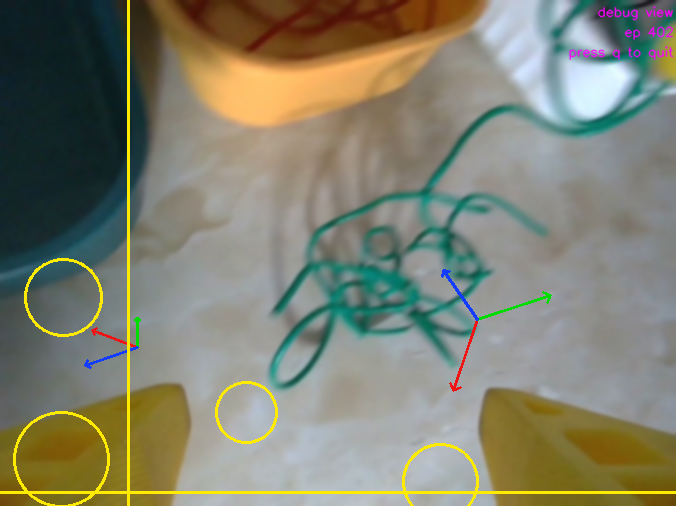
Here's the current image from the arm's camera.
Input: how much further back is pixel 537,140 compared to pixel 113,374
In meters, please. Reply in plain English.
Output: It's 0.092 m farther away.
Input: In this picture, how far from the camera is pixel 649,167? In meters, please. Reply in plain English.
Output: It's 0.289 m away.
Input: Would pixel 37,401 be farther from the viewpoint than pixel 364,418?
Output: Nope
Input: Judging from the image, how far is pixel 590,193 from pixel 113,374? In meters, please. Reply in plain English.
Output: Roughly 0.293 m.
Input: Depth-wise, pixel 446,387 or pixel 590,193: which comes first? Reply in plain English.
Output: Pretty sure it's pixel 446,387.
